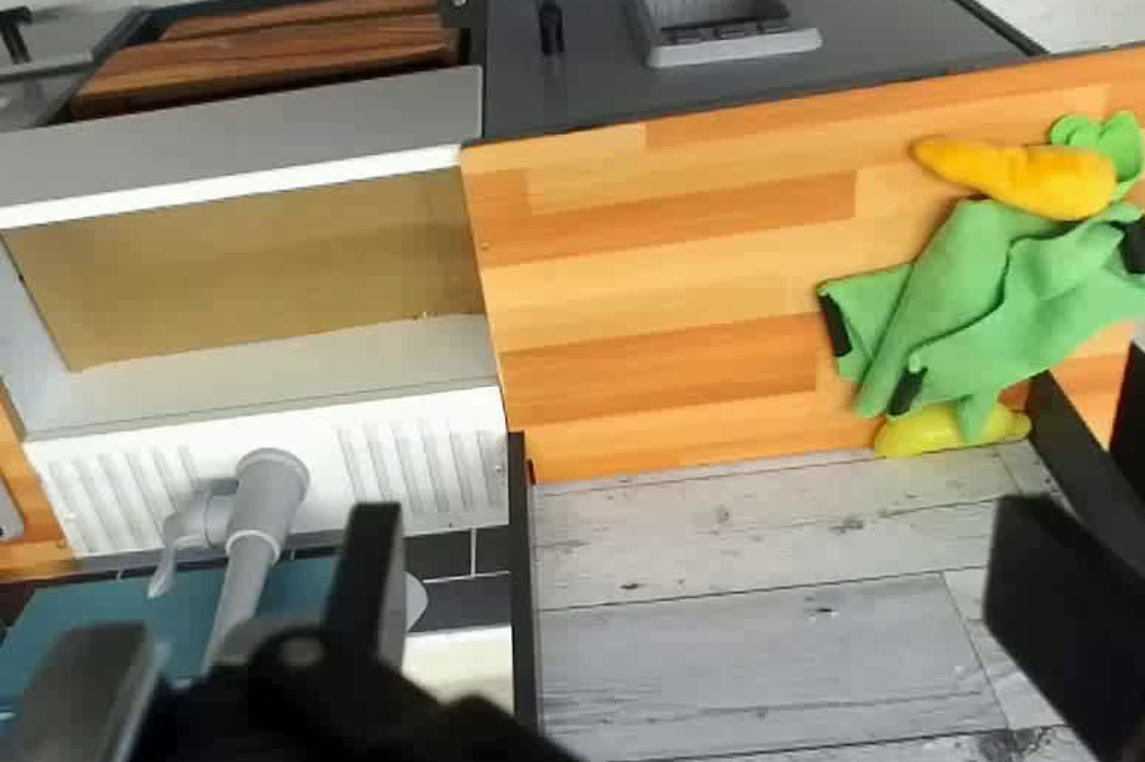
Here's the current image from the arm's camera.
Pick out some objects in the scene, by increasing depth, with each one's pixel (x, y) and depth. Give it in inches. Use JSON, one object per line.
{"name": "yellow toy vegetable", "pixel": [1048, 180], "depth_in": 22.8}
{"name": "yellow toy vegetable", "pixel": [934, 427], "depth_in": 26.5}
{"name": "wooden cutting board", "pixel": [201, 67], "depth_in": 32.5}

